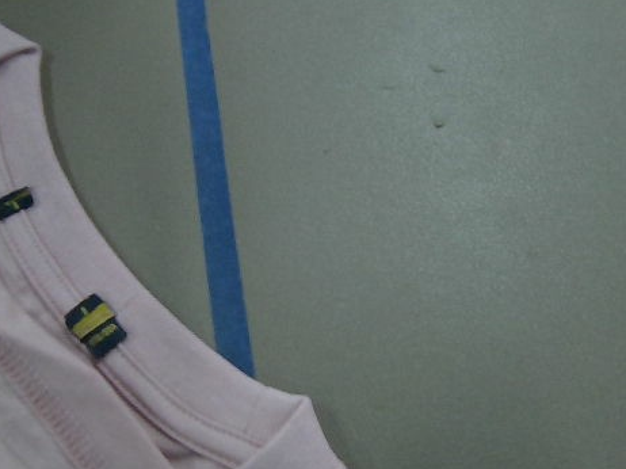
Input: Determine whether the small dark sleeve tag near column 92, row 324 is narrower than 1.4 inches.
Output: yep
